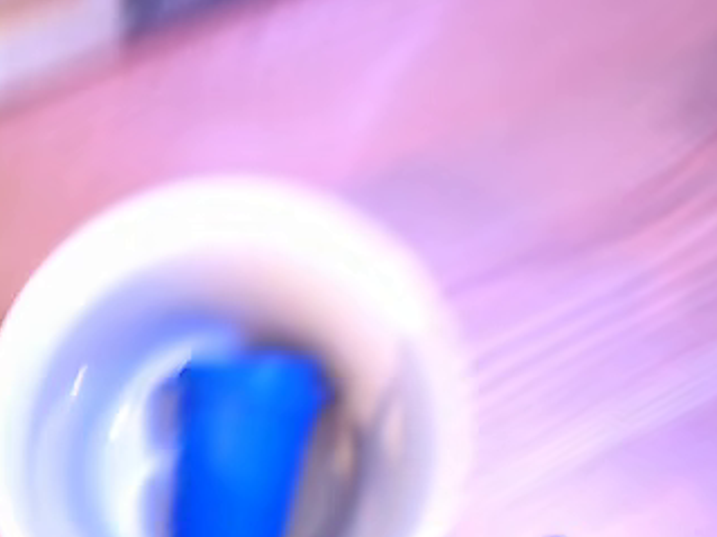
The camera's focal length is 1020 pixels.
Query: camera to the spot at pixel (246,302) distance pls
Round it.
Result: Close to 8 inches.
Query: 6.4 inches: is the capsule seen at (241,457) farther than that from the camera?
Result: yes
Query: What's the z-distance of the spot at pixel (282,189) from the camera? Round it.
Result: Looks like 11 inches.
Query: Who's farther from the camera here, the spot at pixel (234,338) or the spot at pixel (443,93)?
Result: The spot at pixel (443,93) is the more distant one.
Query: Please report the distance between the lens and the spot at pixel (605,57). Round it.
Result: 12 inches from the camera.
Query: distance from camera to the spot at pixel (37,524)? Round it.
Result: 7 inches or so.
